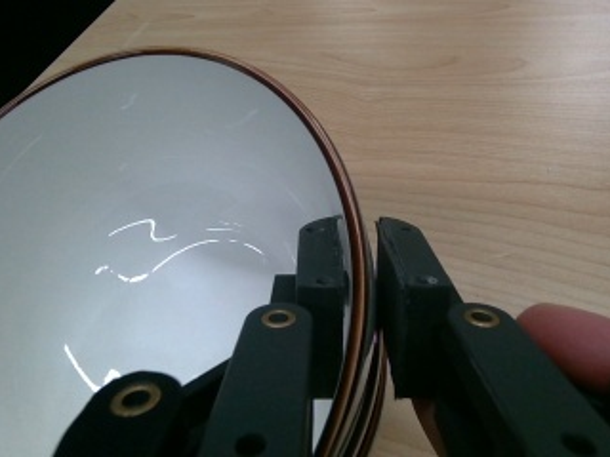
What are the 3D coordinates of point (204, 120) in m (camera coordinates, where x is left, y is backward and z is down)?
(0.037, -0.155, -0.040)

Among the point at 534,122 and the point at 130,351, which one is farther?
the point at 534,122

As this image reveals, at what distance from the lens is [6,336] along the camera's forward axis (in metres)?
0.168

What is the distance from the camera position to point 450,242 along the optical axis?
7.84 inches

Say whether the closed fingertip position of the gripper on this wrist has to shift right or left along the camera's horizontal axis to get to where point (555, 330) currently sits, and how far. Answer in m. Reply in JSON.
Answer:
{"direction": "right", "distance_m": 0.030}

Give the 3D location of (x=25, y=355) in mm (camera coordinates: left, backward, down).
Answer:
(112, -170, 51)

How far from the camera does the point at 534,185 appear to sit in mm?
204

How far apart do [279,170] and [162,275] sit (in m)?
0.080

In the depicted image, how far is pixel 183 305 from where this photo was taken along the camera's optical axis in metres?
0.184

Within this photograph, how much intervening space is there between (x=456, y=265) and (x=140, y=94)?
153mm

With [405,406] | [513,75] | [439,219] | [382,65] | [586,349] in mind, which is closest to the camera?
[586,349]

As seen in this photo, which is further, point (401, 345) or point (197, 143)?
point (197, 143)

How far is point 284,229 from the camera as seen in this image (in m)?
0.167

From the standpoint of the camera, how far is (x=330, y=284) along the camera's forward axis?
7.6 centimetres

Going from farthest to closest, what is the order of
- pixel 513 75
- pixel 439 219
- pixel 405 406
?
pixel 513 75, pixel 439 219, pixel 405 406

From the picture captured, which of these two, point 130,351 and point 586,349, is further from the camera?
point 130,351

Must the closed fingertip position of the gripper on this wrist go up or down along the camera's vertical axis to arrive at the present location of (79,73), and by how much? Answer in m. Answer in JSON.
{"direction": "up", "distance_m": 0.064}

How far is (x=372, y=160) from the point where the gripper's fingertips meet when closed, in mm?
139

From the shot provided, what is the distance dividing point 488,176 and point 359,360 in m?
0.171

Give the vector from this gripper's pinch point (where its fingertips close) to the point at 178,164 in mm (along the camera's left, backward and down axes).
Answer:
(66, -62, -33)

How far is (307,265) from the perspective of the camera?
0.269 feet

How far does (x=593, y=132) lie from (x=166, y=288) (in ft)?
0.754

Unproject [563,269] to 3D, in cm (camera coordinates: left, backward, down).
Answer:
(-11.4, -17.8, 1.8)

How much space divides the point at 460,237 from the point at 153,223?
144mm

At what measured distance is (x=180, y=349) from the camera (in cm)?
17.9

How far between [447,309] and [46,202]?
170mm

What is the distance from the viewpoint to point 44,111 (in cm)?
16.5
